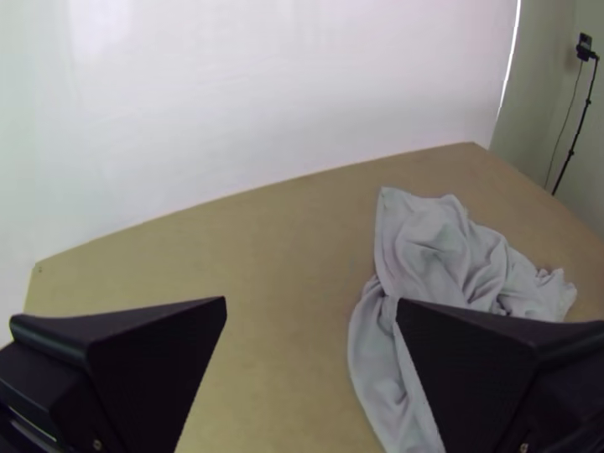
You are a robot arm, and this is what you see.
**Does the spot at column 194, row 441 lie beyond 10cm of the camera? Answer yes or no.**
yes

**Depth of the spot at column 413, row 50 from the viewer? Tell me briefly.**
54.5cm or so.

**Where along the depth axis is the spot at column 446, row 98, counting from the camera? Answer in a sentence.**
It's 68.9cm away.

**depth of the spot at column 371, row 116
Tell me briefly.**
Around 60.6cm.

